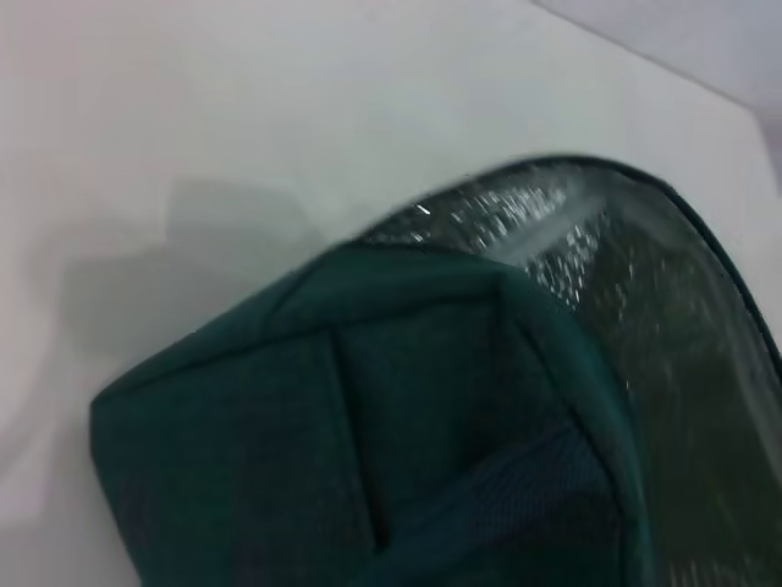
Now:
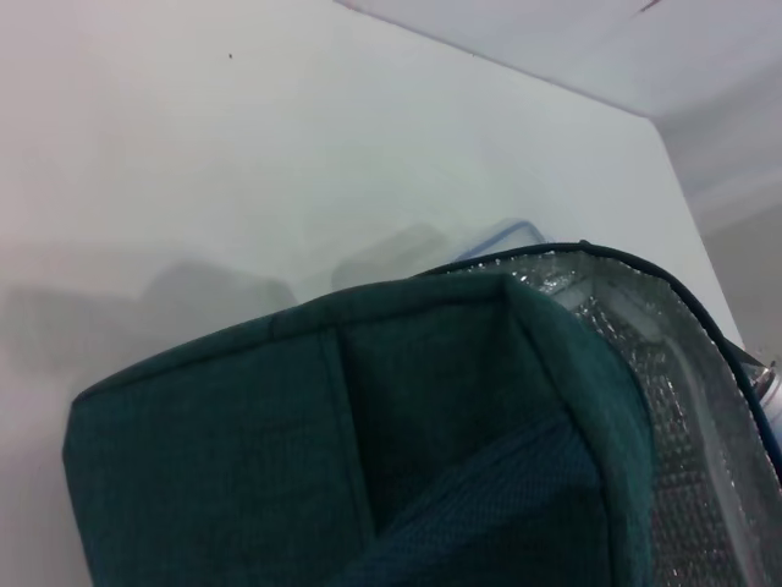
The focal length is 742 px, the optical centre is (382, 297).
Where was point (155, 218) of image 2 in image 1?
[288, 143]
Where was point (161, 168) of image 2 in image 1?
[295, 98]
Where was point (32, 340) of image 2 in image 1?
[185, 237]
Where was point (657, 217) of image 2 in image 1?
[749, 200]
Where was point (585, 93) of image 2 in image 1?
[685, 70]
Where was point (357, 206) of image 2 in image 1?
[464, 154]
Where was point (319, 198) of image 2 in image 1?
[430, 143]
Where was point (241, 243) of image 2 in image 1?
[360, 176]
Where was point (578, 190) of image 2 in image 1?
[673, 164]
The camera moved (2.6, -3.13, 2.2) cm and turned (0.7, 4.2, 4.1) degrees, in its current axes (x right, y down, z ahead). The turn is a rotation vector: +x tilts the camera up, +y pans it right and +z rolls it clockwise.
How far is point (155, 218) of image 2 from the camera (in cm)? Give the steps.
Same point in image 1: (288, 143)
Lens distortion: small
With the camera's turn undone = (288, 143) rotated by (-0.7, -4.2, -4.1) degrees = (222, 160)
Parallax in x = 222 - 155 = 67 px
Pixels from centre = 222 - 382 = -160 px
Depth = (focal length × move right - pixels from centre × move ahead) / parallax = (742 × 2.6 - (-160) × 2.2) / 67 = (1929.2 - (-352)) / 67 = 2281.2 / 67 = 34.0 cm
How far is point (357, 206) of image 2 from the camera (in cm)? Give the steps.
Same point in image 1: (464, 154)
Lens distortion: small
With the camera's turn undone = (464, 154) rotated by (-0.7, -4.2, -4.1) degrees = (399, 161)
Parallax in y = 161 - 206 = -45 px
Pixels from centre = 161 - 297 = -136 px
Depth = (focal length × move down - pixels from centre × move ahead) / parallax = (742 × (-3.13) - (-136) × 2.2) / (-45) = (-2322.46 - (-299.2)) / (-45) = -2023.26 / (-45) = 45.0 cm
